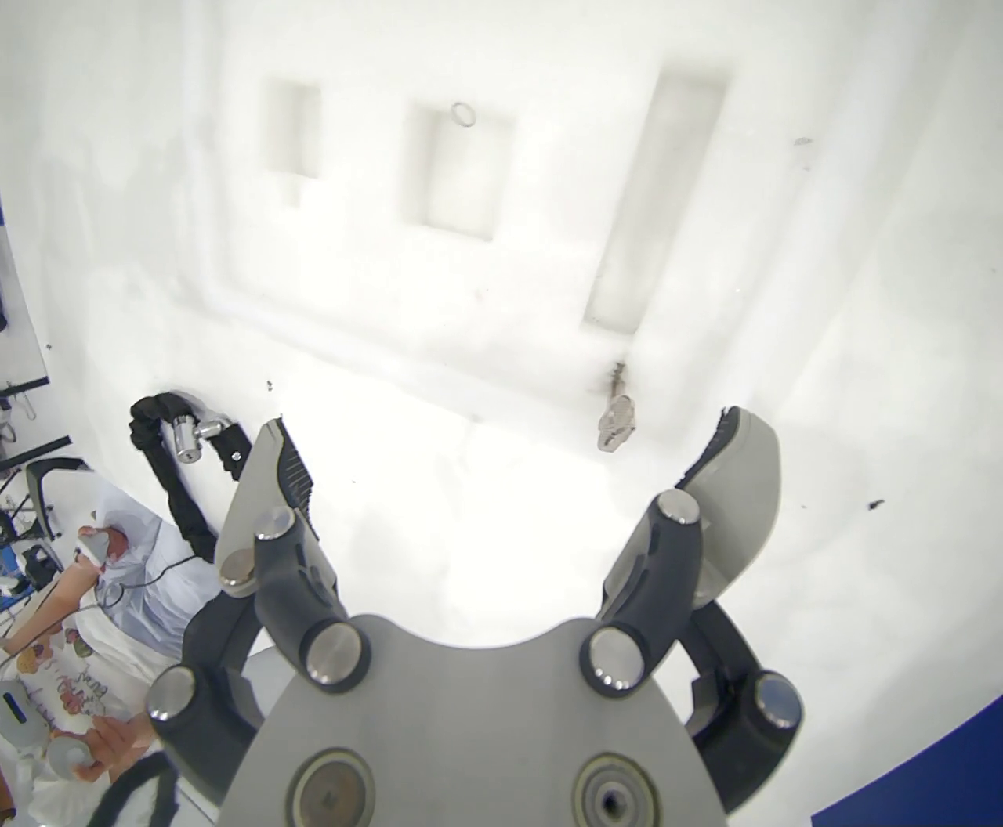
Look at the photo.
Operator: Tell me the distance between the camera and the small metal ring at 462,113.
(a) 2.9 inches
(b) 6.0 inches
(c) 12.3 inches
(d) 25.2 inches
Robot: b
